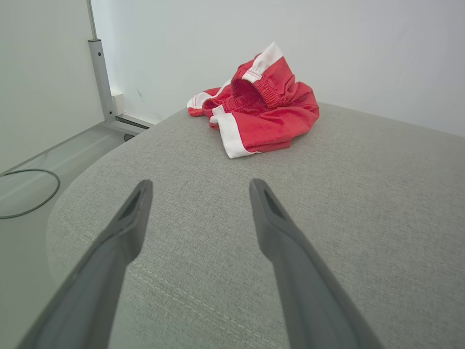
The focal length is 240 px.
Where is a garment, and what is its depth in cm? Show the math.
Position in the image: (263, 108)
Edges: (233, 76), (282, 148)
Size in pixels = √((282 − 233)² + (148 − 76)²) = 87 px
Physical size ≈ 11.8 cm
Depth = focal length × physical size ÷ size in pixels = 240 × 11.8 ÷ 87 = 32.6 cm
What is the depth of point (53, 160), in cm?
89.3
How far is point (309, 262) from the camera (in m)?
0.068
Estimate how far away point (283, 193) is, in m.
0.258
